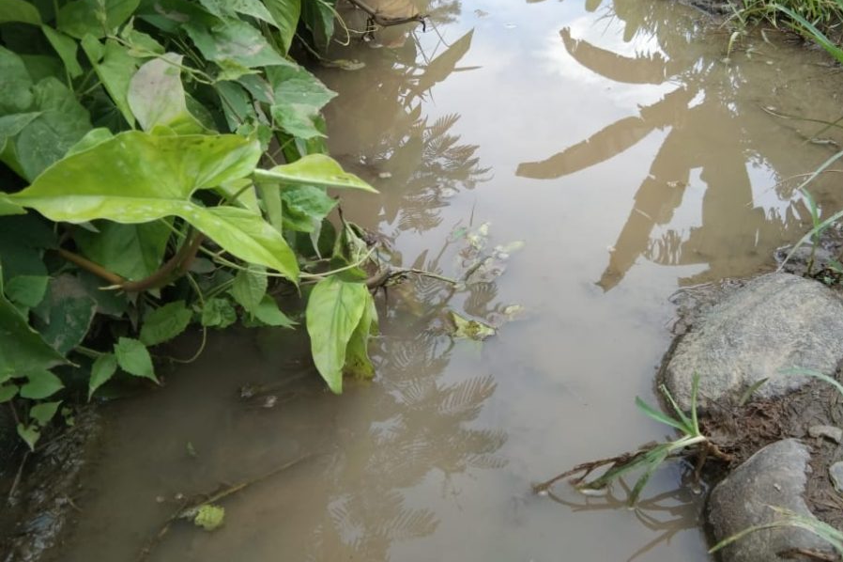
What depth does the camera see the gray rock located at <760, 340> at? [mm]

1122 millimetres

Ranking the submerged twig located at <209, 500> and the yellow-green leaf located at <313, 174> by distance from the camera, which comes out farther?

The submerged twig

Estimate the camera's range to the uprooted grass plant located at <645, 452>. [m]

1.003 metres

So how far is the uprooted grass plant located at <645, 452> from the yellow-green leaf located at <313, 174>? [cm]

42.7 centimetres

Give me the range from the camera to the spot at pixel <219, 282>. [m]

1.078 metres

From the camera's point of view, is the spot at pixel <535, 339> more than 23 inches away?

Yes

